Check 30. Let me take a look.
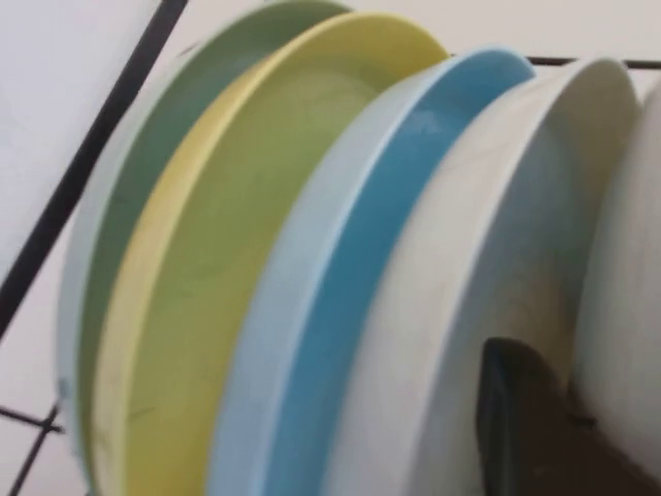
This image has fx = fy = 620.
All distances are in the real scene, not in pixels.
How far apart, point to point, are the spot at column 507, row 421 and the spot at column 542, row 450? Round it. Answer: 1cm
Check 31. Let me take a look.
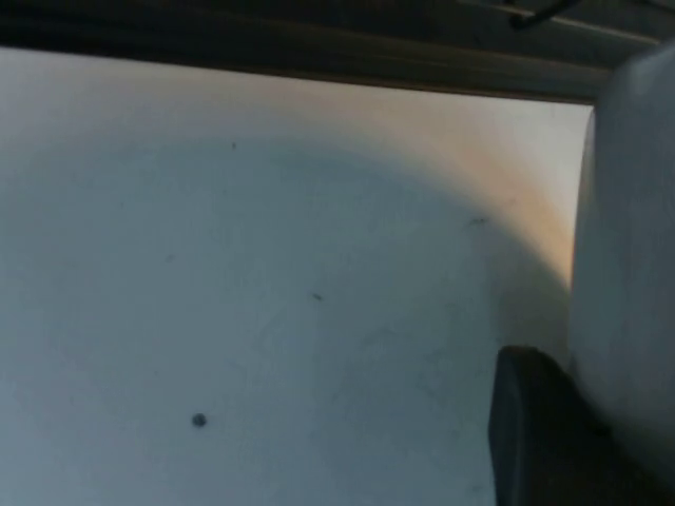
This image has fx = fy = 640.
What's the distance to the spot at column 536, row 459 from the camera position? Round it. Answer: 7cm
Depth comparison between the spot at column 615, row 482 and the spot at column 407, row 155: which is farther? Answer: the spot at column 407, row 155
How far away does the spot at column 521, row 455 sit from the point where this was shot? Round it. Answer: 7cm
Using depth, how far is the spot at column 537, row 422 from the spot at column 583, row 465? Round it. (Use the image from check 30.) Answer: 1cm
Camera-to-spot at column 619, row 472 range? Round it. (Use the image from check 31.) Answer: 7cm
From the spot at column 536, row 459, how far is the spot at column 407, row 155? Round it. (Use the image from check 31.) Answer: 12cm
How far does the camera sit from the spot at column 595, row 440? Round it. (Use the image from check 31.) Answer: 8cm
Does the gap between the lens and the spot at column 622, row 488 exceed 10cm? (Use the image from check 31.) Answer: no
